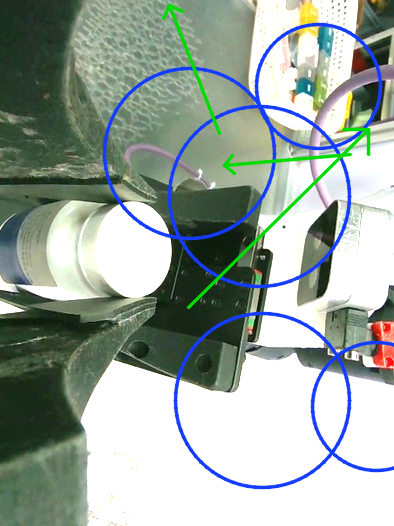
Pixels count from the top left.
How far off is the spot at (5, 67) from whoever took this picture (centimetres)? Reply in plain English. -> Roughly 5.0 cm from the viewpoint.
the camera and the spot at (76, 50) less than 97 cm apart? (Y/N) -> Y
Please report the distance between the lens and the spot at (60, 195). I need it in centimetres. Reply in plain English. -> Its depth is about 12.5 cm.
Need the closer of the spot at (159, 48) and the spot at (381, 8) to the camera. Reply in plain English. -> It's the spot at (159, 48).
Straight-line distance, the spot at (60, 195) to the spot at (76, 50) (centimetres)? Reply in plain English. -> It's about 41.3 cm.
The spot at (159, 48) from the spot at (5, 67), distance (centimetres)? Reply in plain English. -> Close to 55.6 cm.
